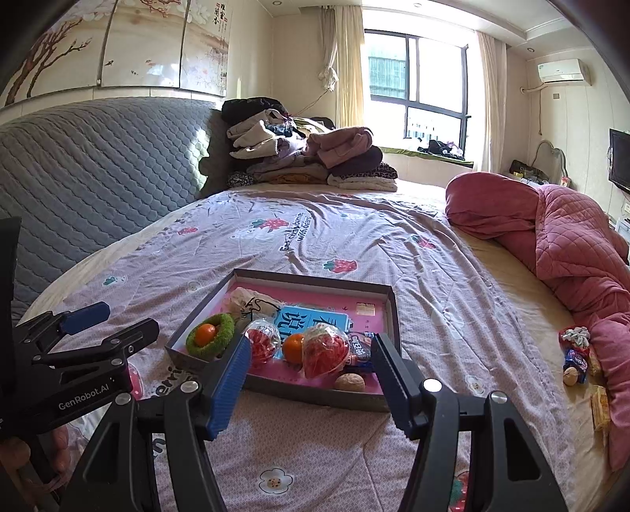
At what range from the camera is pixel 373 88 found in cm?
250.1

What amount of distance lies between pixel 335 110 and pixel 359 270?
251.3 cm

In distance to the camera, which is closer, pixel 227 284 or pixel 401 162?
pixel 227 284

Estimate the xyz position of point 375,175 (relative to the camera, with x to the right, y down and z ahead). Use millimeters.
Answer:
(339, -544, 1197)

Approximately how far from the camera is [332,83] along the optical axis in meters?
2.018

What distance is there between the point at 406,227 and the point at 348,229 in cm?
17.8

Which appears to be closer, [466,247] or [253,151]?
[466,247]

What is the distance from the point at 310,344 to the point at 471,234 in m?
0.755

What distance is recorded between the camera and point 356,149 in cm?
111.3

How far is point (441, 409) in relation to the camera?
61 millimetres

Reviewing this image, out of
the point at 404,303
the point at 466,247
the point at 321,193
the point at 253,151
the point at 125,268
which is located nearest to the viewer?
the point at 404,303

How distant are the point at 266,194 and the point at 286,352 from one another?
0.834m

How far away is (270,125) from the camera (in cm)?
122.5

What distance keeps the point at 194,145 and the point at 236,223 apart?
2.312ft

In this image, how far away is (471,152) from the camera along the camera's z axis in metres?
2.403

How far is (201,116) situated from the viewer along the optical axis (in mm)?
1046

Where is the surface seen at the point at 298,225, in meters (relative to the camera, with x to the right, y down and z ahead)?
(-0.041, -0.147, 0.699)

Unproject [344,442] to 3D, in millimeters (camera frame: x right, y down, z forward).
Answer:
(33, 171, 205)

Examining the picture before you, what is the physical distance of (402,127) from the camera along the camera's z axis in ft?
8.960

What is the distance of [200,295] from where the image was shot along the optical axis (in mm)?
415

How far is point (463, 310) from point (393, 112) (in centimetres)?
334.3

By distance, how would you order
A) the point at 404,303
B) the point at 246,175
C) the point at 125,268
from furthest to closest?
the point at 246,175
the point at 125,268
the point at 404,303
